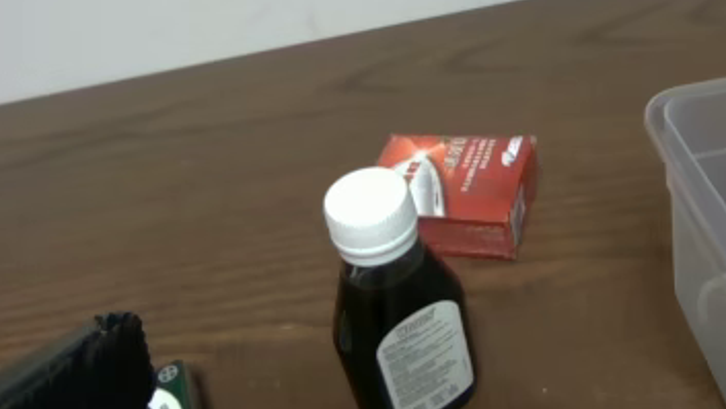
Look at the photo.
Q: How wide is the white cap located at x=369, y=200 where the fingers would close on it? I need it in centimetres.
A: 2.9
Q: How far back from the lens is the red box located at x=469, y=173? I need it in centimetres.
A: 35.1
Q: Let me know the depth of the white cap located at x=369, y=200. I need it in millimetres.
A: 222
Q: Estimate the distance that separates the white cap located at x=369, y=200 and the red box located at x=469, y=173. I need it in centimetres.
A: 13.4
